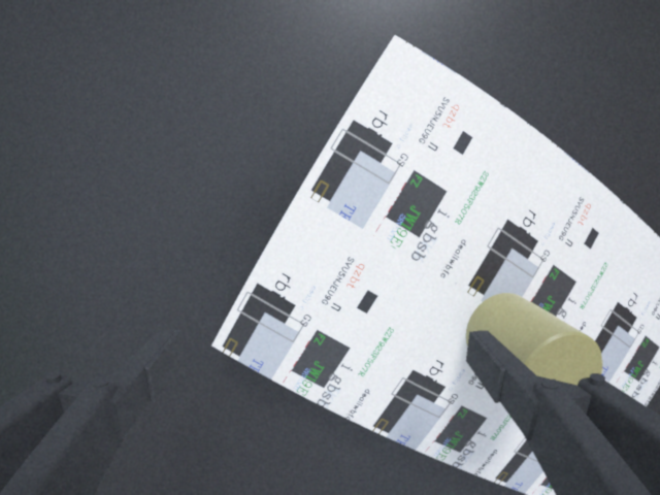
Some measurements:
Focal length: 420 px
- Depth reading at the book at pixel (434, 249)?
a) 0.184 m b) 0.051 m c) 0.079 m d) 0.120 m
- a) 0.184 m
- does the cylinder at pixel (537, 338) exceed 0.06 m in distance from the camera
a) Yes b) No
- a) Yes
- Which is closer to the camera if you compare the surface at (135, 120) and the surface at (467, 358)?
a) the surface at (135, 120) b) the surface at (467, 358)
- b) the surface at (467, 358)
